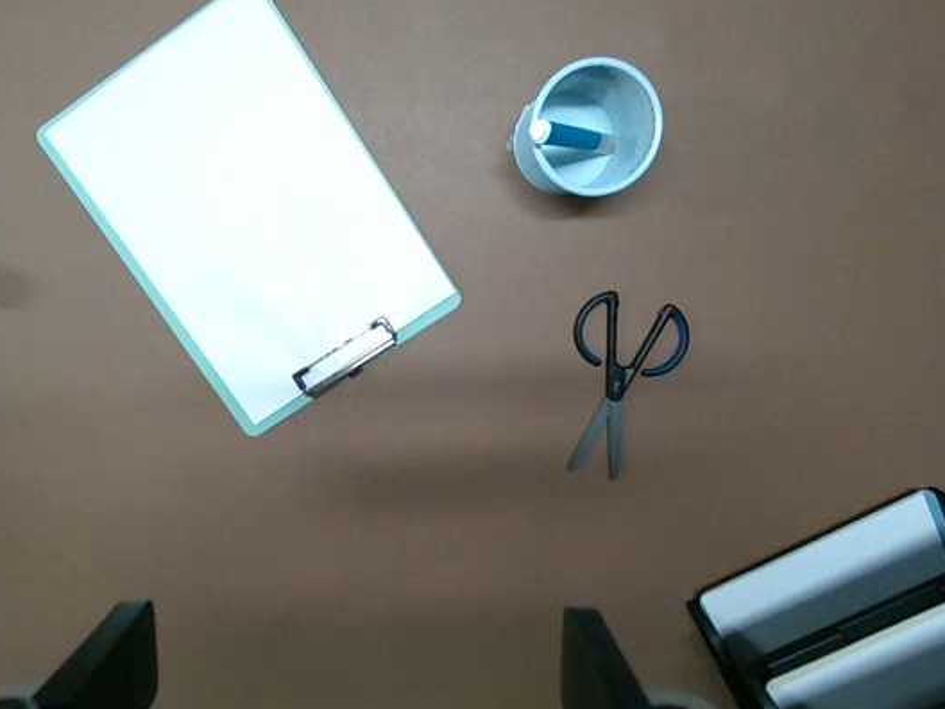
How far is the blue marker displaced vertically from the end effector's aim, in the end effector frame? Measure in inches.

7.3 in up

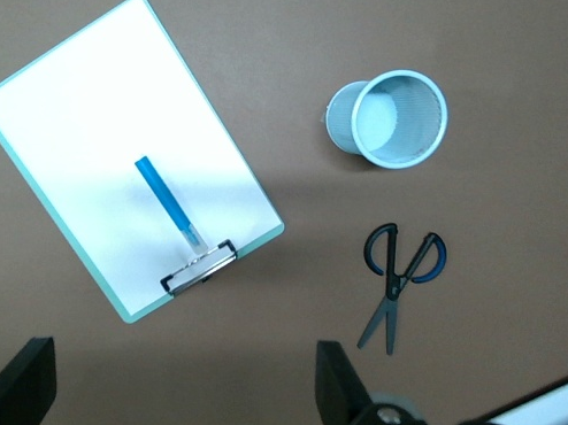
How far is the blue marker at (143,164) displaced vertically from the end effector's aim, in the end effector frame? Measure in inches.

2.0 in up

